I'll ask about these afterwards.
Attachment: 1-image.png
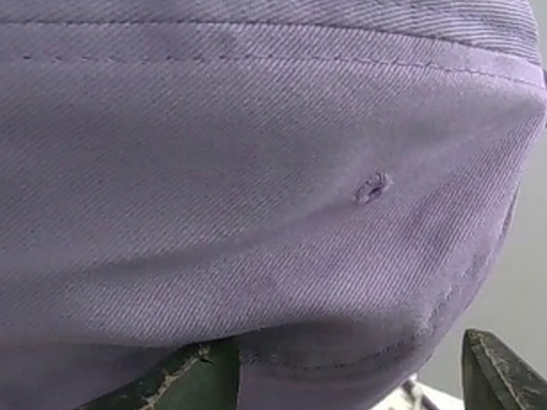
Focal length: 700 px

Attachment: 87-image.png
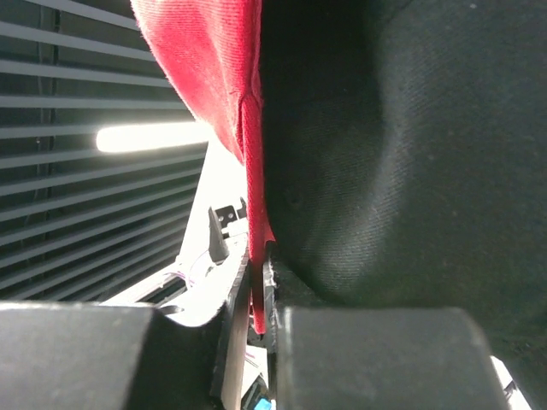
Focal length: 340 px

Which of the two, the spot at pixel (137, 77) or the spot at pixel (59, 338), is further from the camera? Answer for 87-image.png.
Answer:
That's the spot at pixel (137, 77).
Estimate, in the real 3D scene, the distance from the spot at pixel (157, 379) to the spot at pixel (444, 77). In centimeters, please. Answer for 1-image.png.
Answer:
I get 7.4 cm.
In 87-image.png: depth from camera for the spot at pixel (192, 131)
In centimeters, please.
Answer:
Approximately 285.0 cm.
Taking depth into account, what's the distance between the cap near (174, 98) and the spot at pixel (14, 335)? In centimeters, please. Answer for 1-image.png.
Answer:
My estimate is 5.5 cm.
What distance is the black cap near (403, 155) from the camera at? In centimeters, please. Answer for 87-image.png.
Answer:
Looks like 8.3 cm.
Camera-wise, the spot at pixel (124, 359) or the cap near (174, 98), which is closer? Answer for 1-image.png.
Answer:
The cap near (174, 98) is nearer the lens.
